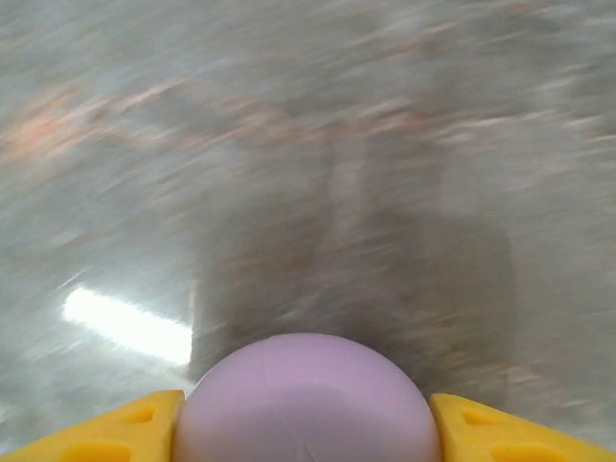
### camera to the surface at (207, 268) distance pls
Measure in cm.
9.5 cm

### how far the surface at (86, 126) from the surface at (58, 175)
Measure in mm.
12 mm

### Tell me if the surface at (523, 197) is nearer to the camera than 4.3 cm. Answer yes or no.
No

